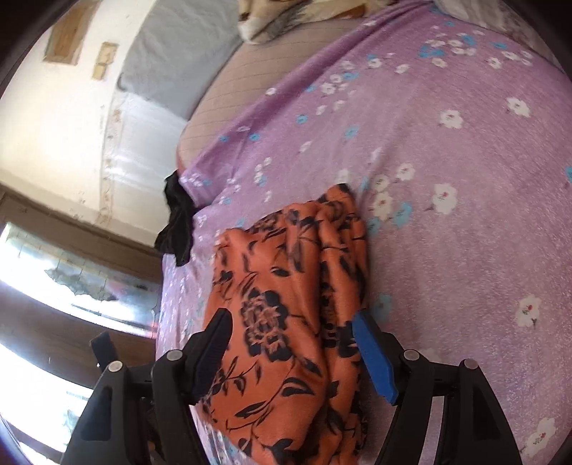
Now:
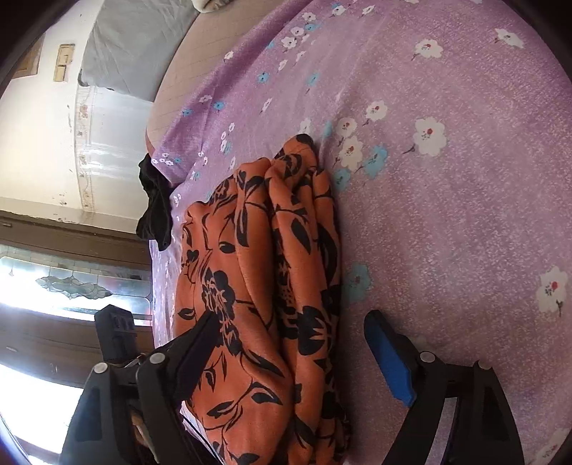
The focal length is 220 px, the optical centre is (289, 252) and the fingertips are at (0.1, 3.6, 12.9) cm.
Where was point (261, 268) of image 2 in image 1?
[312, 291]
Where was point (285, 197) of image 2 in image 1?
[334, 237]
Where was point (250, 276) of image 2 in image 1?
[305, 296]
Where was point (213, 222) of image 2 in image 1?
[263, 249]
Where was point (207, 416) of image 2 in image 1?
[235, 417]
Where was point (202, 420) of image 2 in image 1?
[225, 422]
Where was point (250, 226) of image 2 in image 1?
[306, 257]
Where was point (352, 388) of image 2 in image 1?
[370, 393]
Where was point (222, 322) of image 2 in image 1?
[263, 334]
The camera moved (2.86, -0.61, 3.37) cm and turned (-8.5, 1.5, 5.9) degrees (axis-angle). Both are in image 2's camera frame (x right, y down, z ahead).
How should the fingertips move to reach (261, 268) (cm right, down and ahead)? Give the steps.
Same point in image 1: (312, 291)
Lens distortion: small
Corrected for the turn = (312, 291) rotated by (8.5, -1.5, -5.9) degrees = (308, 256)
Parallax in x = 308 - 261 = 47 px
Pixels from centre = 308 - 289 = 19 px
Depth = (focal length * move right - pixels from centre * move ahead) / parallax = (220 * 2.86 - 19 * 3.37) / 47 = (629.2 - 64.03) / 47 = 565.17 / 47 = 12.0 cm
Right of the camera = (x - centre x) * depth / focal length = (261 - 289) * 12.0 / 220 = -1.5 cm
Down from the camera = (y - centre y) * depth / focal length = (268 - 252) * 12.0 / 220 = 0.9 cm
Offset = (right, down, depth) - fingertips = (-1.5, 0.9, 12.0) - (0.1, 3.6, 12.9) = (-1.6, -2.7, -0.9) cm
Between the fingers? no
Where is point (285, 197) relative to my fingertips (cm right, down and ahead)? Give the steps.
Same point in image 1: (334, 237)
Lens distortion: small
Corrected for the turn = (334, 237) rotated by (8.5, -1.5, -5.9) degrees = (325, 199)
Parallax in x = 325 - 285 = 40 px
Pixels from centre = 325 - 289 = 36 px
Depth = (focal length * move right - pixels from centre * move ahead) / parallax = (220 * 2.86 - 36 * 3.37) / 40 = (629.2 - 121.32) / 40 = 507.88 / 40 = 12.7 cm
Right of the camera = (x - centre x) * depth / focal length = (285 - 289) * 12.7 / 220 = -0.2 cm
Down from the camera = (y - centre y) * depth / focal length = (197 - 252) * 12.7 / 220 = -3.2 cm
Offset = (right, down, depth) - fingertips = (-0.2, -3.2, 12.7) - (0.1, 3.6, 12.9) = (-0.3, -6.8, -0.2) cm
Between the fingers? no
